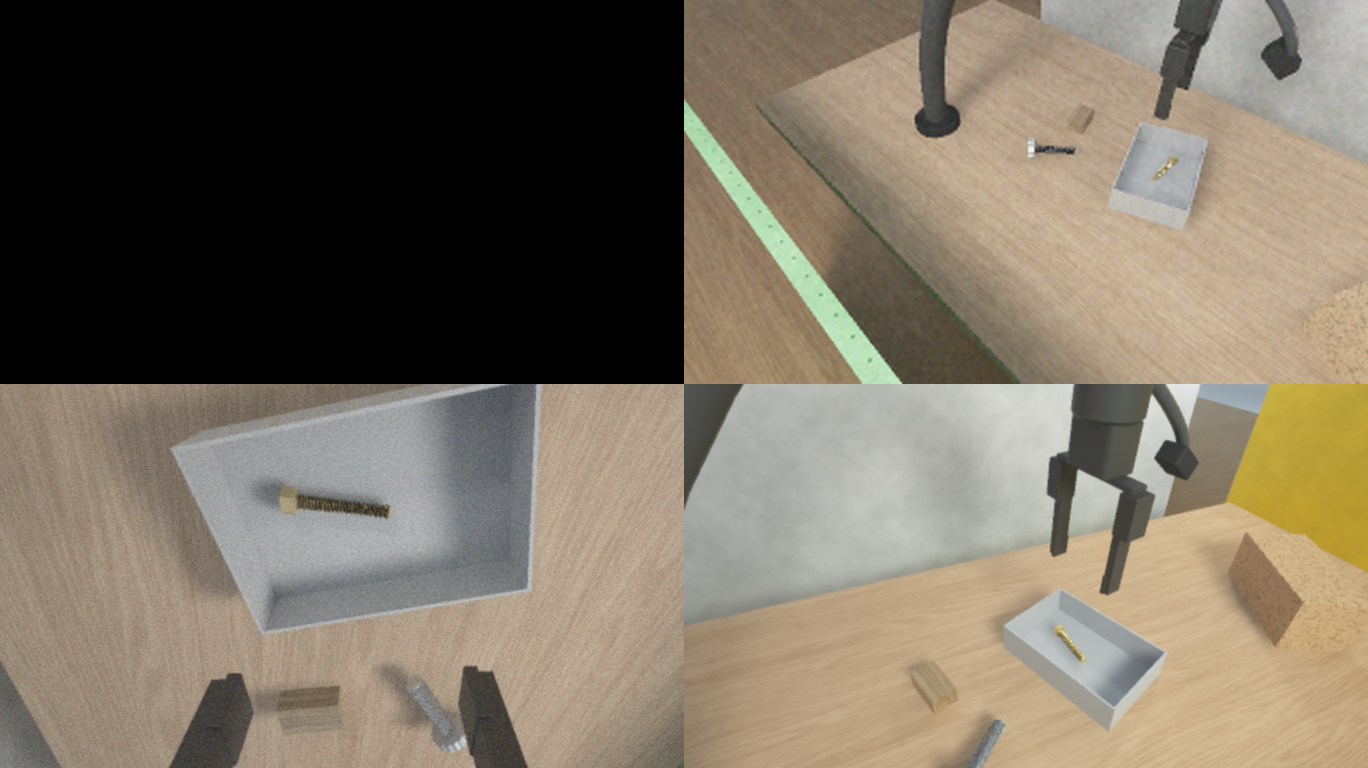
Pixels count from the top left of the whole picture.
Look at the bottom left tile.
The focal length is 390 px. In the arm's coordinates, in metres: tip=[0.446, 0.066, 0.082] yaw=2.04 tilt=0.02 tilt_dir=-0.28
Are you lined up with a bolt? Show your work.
Bolt: at (327, 504)
Going straight down, the gripper lands at: (365, 524)
Error right in the picture ≈ -0.023 m
Error up in the picture ≈ 0.018 m
Picture right, in the arm's axes = (cos(yaw), sin(yaw)) = (cos(2.04), sin(2.04)) = (-0.452, 0.892)
Picture up, in the arm's axes = (-sin(yaw), cos(yaw)) = (-0.892, -0.452)
Move = error right × picture right + error up × picture up = -0.023 × (-0.452, 0.892) + 0.018 × (-0.892, -0.452) = (-0.006, -0.029) m
Target = tip + move = (0.446, 0.066) + (-0.006, -0.029) = (0.440, 0.037) m
Distance to move = √((-0.006)² + (-0.029)²) = 0.030 m
Lined up (within 0.02 m)? 0.030 ≥ 0.02, so no
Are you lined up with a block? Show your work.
Block: at (310, 711)
Going straight down, the gripper lands at: (365, 524)
Error right in the picture ≈ -0.056 m
Error up in the picture ≈ -0.161 m
Picture right, in the arm's axes = (cos(yaw), sin(yaw)) = (cos(2.04), sin(2.04)) = (-0.452, 0.892)
Picture up, in the arm's axes = (-sin(yaw), cos(yaw)) = (-0.892, -0.452)
Move = error right × picture right + error up × picture up = -0.056 × (-0.452, 0.892) + (-0.161) × (-0.892, -0.452) = (0.169, 0.023) m
Target = tip + move = (0.446, 0.066) + (0.169, 0.023) = (0.615, 0.089) m
Distance to move = √(0.169² + 0.023²) = 0.171 m
Lined up (within 0.02 m)? 0.171 ≥ 0.02, so no
